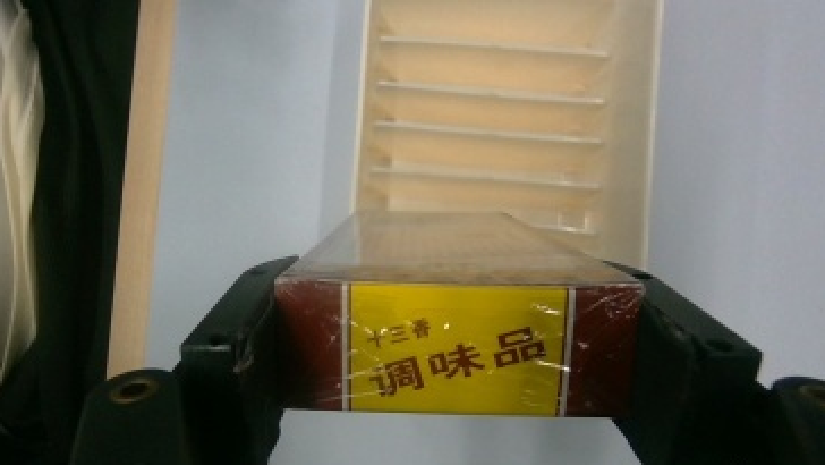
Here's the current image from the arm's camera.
Prompt: Whats the length of the yellow label near [456, 345]
(Unit: millimeters)
Response: Around 35 millimetres, longest side.

Prompt: If I'm looking through this camera, how far away is the box near [452, 316]? (Unit: millimeters)
Response: Roughly 79 millimetres from the viewpoint.

